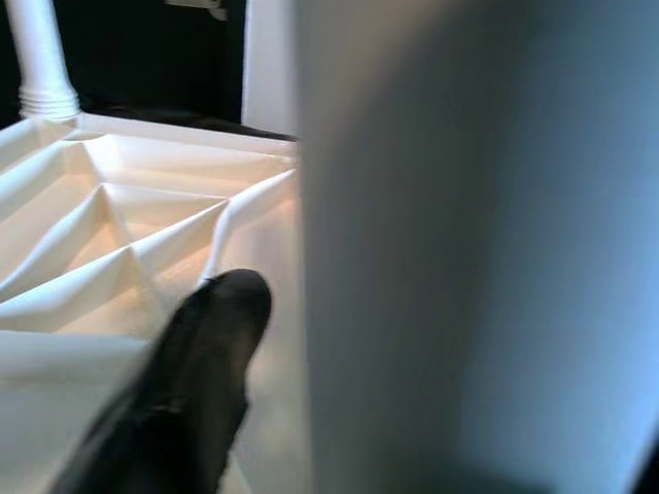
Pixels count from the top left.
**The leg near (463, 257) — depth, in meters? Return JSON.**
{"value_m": 0.044}

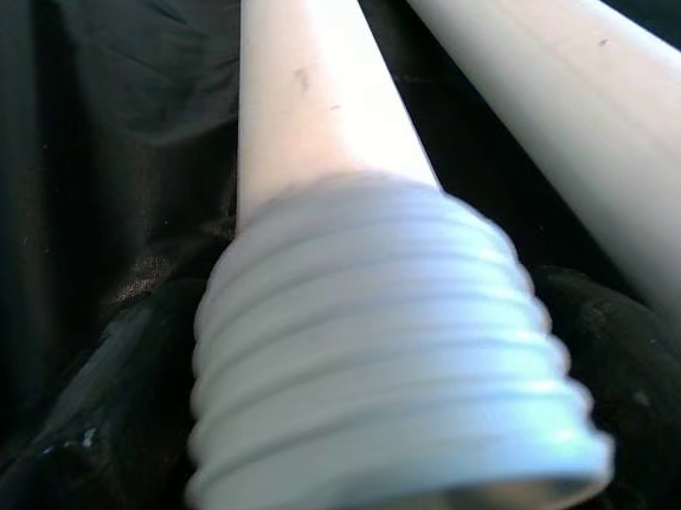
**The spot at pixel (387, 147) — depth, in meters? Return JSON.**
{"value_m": 0.081}

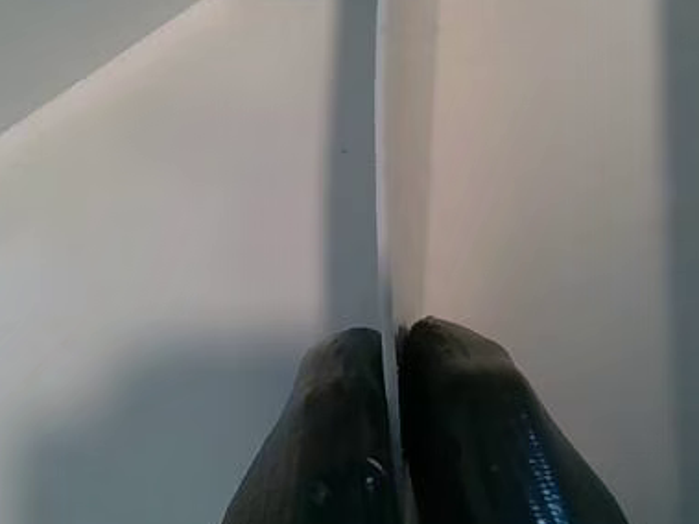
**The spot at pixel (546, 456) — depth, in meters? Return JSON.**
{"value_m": 0.067}

